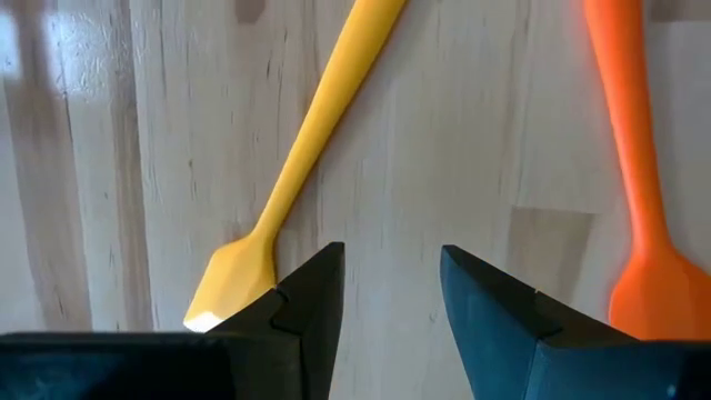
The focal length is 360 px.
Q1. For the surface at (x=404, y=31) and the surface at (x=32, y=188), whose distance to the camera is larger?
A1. The surface at (x=32, y=188)

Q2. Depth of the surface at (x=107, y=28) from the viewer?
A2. 177 millimetres

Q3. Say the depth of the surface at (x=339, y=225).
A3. 166 millimetres

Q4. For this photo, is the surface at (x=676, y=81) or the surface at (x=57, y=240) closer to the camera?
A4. The surface at (x=676, y=81)

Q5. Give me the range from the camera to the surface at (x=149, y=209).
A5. 190 millimetres

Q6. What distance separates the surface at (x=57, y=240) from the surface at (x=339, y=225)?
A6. 175 millimetres

